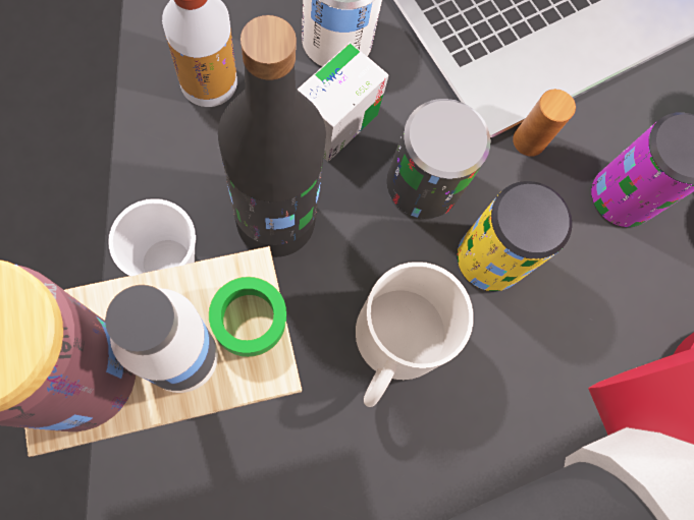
In this image, the depth of the can at 515,236 is roughly 21.4 inches.
In this image, the depth of the surface at 423,201 is roughly 24.6 inches.
In this image, the depth of the jar at 16,351 is roughly 10.6 inches.
In this image, the depth of the surface at 181,397 is roughly 16.4 inches.
In this image, the depth of the surface at 638,19 is roughly 29.2 inches.
In this image, the depth of the surface at 652,17 is roughly 29.3 inches.
